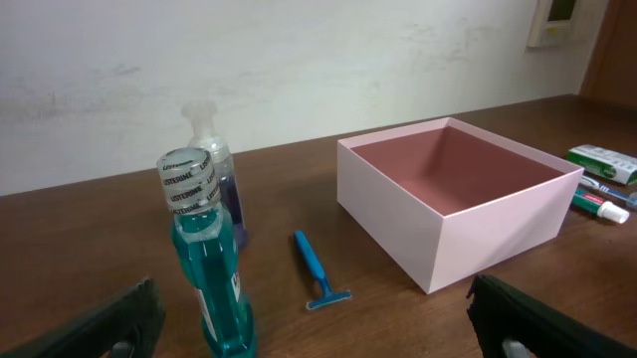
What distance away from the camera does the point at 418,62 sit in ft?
2.250

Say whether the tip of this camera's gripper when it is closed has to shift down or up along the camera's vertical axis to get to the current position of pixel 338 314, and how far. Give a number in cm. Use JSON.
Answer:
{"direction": "down", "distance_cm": 9.0}

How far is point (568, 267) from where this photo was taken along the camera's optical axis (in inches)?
13.26

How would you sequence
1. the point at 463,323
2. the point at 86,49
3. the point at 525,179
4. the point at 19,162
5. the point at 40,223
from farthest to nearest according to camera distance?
the point at 19,162, the point at 86,49, the point at 40,223, the point at 525,179, the point at 463,323

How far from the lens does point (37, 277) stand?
343mm

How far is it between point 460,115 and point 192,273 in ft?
2.437

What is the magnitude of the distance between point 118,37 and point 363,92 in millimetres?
439

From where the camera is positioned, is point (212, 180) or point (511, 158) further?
point (511, 158)

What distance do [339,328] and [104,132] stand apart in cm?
49.8

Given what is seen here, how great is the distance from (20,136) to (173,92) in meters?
0.235

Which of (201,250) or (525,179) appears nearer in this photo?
(201,250)

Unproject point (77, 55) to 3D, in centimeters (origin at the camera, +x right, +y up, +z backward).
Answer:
(-35.9, 18.4, -47.4)

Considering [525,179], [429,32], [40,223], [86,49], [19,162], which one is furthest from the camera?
[429,32]

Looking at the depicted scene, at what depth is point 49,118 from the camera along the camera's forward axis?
49.7 cm

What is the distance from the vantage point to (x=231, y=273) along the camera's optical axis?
0.675ft

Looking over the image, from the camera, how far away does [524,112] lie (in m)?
0.779

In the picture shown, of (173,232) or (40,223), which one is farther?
(40,223)

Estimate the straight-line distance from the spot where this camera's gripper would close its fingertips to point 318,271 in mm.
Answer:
231

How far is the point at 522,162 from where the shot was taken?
395 millimetres

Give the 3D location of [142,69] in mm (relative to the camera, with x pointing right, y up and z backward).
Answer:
(-282, 176, -511)

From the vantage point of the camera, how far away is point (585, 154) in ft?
1.671

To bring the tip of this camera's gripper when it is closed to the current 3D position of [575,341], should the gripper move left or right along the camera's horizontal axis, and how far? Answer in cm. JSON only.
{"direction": "right", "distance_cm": 4.8}

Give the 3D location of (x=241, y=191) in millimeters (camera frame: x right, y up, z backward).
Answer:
(-118, -19, -489)

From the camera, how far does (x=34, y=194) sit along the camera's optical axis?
1.653 ft

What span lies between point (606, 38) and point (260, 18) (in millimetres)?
881

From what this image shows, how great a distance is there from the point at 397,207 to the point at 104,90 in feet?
1.597

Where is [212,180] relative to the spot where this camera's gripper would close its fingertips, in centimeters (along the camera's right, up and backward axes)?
(-6.4, 3.3, -10.2)
